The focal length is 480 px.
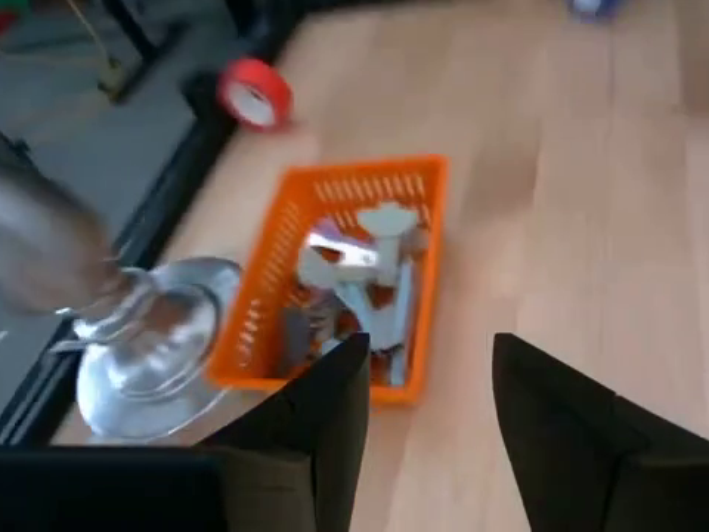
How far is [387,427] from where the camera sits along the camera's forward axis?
0.260 m

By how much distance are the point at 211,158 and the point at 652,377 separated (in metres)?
0.394

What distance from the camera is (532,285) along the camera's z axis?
0.281 metres

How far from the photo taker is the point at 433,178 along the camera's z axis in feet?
0.957

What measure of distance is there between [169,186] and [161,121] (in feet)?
6.708

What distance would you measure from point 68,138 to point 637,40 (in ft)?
8.740

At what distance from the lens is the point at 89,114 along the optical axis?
2518mm

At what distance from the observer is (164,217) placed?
0.411 m

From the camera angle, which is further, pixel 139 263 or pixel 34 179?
pixel 139 263

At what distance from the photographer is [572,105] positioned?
0.357 m

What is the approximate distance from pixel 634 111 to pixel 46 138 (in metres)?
2.837

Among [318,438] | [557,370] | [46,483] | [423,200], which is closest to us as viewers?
[46,483]

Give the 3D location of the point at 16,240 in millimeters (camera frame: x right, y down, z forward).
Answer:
(-140, -11, 207)

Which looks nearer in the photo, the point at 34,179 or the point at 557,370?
the point at 557,370

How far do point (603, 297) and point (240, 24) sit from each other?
2687 mm

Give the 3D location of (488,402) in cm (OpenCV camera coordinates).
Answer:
(7.2, 7.3, 25.0)

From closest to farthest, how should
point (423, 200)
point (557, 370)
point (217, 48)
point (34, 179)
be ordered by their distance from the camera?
point (557, 370) → point (34, 179) → point (423, 200) → point (217, 48)

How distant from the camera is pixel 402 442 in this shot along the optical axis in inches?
9.96

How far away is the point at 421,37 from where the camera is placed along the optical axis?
47.8cm

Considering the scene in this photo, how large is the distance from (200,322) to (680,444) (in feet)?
0.868

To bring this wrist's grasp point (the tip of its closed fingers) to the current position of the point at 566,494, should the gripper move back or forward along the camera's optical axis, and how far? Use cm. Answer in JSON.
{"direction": "back", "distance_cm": 4.0}

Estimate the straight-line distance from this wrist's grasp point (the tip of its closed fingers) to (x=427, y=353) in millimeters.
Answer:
174

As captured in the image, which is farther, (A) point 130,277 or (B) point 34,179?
(A) point 130,277

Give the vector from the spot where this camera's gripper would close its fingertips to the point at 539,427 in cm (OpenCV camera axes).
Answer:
(1.4, 0.7, -3.1)

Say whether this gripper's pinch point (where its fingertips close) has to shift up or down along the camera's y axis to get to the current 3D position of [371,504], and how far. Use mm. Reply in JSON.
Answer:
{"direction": "down", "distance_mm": 101}

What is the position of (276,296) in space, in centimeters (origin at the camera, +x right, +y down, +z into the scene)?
(-4.7, 1.9, 29.6)

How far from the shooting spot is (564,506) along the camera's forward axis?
69mm
